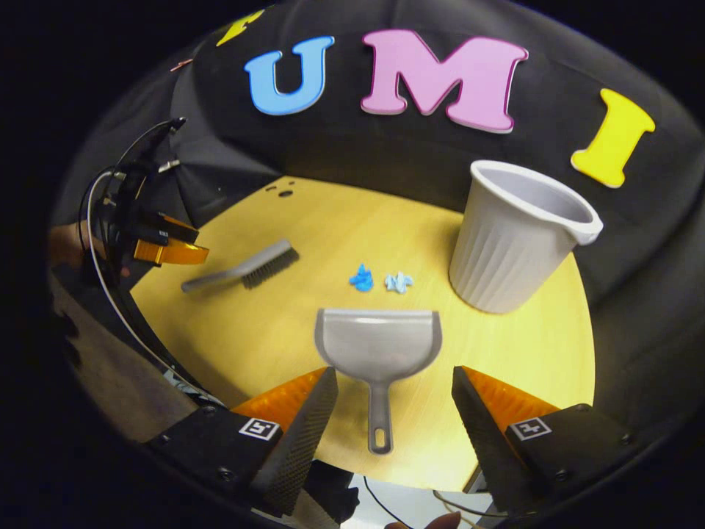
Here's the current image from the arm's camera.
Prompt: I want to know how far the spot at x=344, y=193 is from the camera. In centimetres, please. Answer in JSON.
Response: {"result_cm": 78.2}

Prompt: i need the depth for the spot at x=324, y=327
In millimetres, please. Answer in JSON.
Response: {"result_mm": 370}

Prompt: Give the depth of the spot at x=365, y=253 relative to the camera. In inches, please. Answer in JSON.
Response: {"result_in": 20.5}

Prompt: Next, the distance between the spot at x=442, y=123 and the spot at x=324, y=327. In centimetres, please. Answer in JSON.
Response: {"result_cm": 58.3}

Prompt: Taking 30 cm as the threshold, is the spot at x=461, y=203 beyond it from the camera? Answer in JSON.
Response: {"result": true}

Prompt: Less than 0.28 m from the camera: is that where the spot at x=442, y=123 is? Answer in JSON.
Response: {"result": false}

